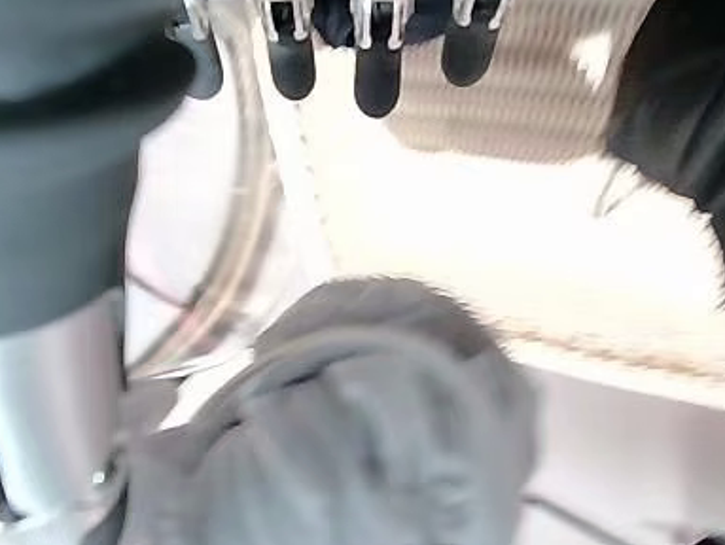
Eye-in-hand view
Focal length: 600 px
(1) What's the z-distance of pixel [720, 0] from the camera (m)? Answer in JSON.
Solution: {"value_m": 0.244}
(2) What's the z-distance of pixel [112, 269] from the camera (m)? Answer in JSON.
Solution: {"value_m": 0.124}
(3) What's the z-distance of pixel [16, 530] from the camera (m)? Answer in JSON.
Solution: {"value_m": 0.154}
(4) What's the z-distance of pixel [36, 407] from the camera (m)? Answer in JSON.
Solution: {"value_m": 0.132}
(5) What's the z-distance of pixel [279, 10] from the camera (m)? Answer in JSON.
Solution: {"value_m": 0.147}
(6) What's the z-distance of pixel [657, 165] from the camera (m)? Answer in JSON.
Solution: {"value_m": 0.280}
